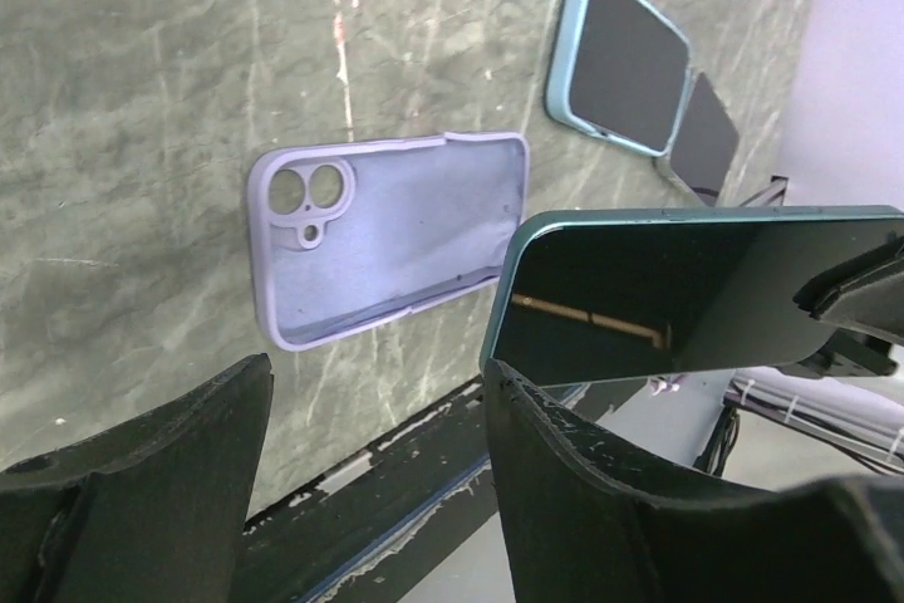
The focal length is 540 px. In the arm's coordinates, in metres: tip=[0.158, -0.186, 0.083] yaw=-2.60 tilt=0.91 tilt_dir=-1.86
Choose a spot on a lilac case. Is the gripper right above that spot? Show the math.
Lilac case: at (371, 258)
Spot straight below the gripper: (242, 303)
Offset right in the picture ≈ 0.059 m
Offset up in the picture ≈ 0.009 m
Picture right, in the arm's axes = (cos(yaw), sin(yaw)) = (cos(-2.60), sin(-2.60)) = (-0.857, -0.516)
Picture up, in the arm's axes = (-sin(yaw), cos(yaw)) = (0.516, -0.857)
Move = offset right × picture right + offset up × picture up = 0.059 × (-0.857, -0.516) + 0.009 × (0.516, -0.857) = (-0.046, -0.038) m
Target = tip + move = (0.158, -0.186) + (-0.046, -0.038) = (0.112, -0.224) m
Distance to move = √((-0.046)² + (-0.038)²) = 0.060 m
Lined up (within 0.02 m)? 0.060 ≥ 0.02, so no
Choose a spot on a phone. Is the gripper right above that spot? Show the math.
Phone: at (644, 292)
Spot straight below the gripper: (242, 303)
Offset right in the picture ≈ 0.084 m
Offset up in the picture ≈ 0.014 m
Picture right, in the arm's axes = (cos(yaw), sin(yaw)) = (cos(-2.60), sin(-2.60)) = (-0.857, -0.516)
Picture up, in the arm's axes = (-sin(yaw), cos(yaw)) = (0.516, -0.857)
Move = offset right × picture right + offset up × picture up = 0.084 × (-0.857, -0.516) + 0.014 × (0.516, -0.857) = (-0.065, -0.055) m
Target = tip + move = (0.158, -0.186) + (-0.065, -0.055) = (0.093, -0.241) m
Distance to move = √((-0.065)² + (-0.055)²) = 0.085 m
Lined up (within 0.02 m)? 0.085 ≥ 0.02, so no
